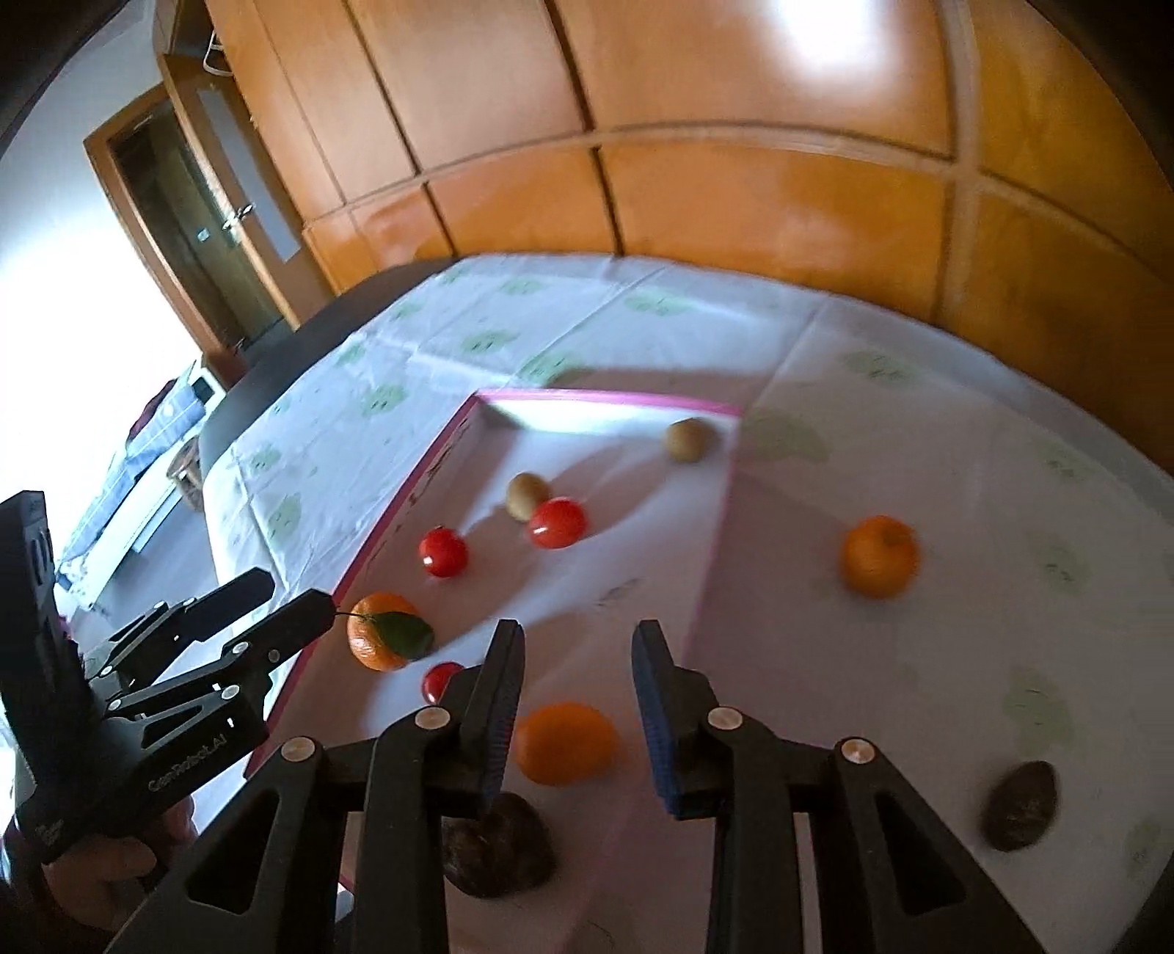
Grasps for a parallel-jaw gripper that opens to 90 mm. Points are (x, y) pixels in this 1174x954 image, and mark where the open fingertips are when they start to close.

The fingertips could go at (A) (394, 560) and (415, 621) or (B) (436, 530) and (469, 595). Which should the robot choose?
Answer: B

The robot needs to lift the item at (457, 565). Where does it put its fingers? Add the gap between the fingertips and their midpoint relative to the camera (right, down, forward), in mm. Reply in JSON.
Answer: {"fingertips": [[420, 589], [481, 534]], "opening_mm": 48, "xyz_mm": [-72, 28, 249]}

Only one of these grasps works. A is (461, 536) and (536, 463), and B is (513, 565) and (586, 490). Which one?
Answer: B

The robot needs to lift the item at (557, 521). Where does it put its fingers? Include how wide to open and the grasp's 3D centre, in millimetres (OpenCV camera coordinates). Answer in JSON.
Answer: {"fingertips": [[511, 552], [577, 495]], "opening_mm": 49, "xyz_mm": [-18, 6, 249]}

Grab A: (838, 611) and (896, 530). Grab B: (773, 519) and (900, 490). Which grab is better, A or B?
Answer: A

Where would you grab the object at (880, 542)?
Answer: [[824, 536], [919, 604]]

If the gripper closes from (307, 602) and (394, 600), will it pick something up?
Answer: No

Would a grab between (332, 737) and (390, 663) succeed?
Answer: No

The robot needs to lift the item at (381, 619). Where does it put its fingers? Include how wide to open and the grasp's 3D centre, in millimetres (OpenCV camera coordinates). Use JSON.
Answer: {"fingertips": [[369, 691], [430, 594]], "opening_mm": 64, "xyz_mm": [-95, 69, 220]}

